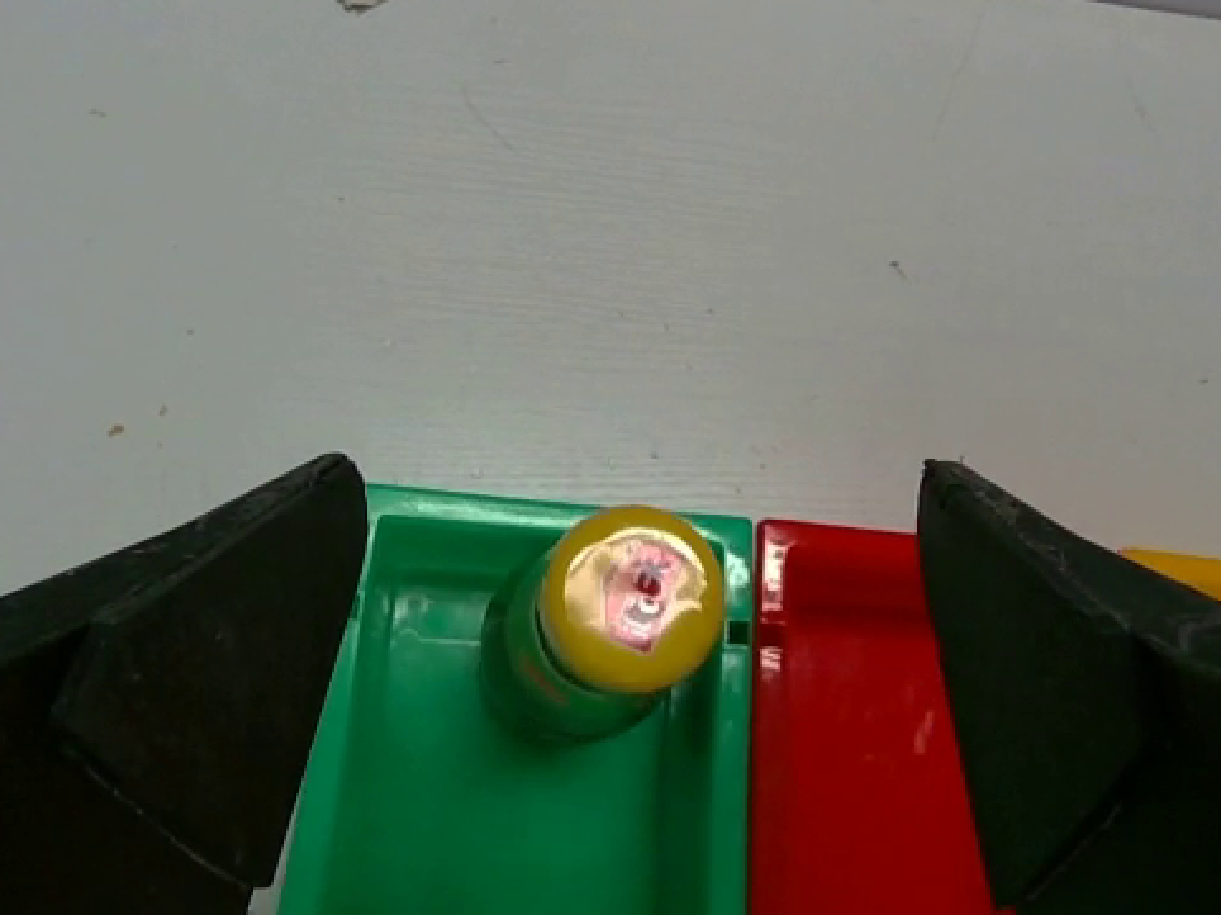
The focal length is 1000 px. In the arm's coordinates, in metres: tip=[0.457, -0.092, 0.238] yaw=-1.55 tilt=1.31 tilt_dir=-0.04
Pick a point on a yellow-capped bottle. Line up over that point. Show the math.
Yellow-capped bottle: pixel (594, 629)
Where the gripper would land: (605, 533)
Error right in the picture ~ -0.001 m
Error up in the picture ~ -0.017 m
Picture right, in the arm's axes = (cos(yaw), sin(yaw)) = (cos(-1.55), sin(-1.55)) = (0.021, -1.000)
Picture up, in the arm's axes = (-sin(yaw), cos(yaw)) = (1.000, 0.021)
Move = error right * picture right + error up * picture up = -0.001 * (0.021, -1.000) + (-0.017) * (1.000, 0.021) = (-0.017, 0.001) m
Goal = tip + move = (0.457, -0.092) + (-0.017, 0.001) = (0.440, -0.091) m
Distance to move = sqrt((-0.017)**2 + 0.001**2) = 0.017 m
Lined up to begin with (within 0.02 m)? 0.017 < 0.02, so yes
